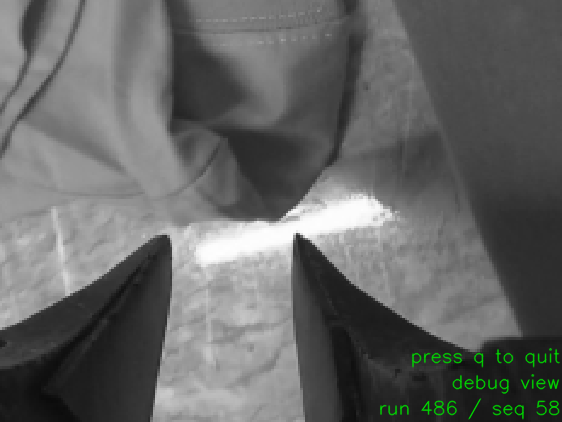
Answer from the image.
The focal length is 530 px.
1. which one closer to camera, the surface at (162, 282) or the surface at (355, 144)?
the surface at (162, 282)
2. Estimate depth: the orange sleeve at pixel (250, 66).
approximately 6 inches
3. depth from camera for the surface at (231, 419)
approximately 9 inches
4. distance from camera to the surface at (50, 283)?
approximately 10 inches
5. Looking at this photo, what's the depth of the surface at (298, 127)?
approximately 6 inches
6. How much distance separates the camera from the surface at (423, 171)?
approximately 6 inches
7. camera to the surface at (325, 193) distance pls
approximately 7 inches
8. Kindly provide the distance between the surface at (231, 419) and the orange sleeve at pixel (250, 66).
approximately 6 inches
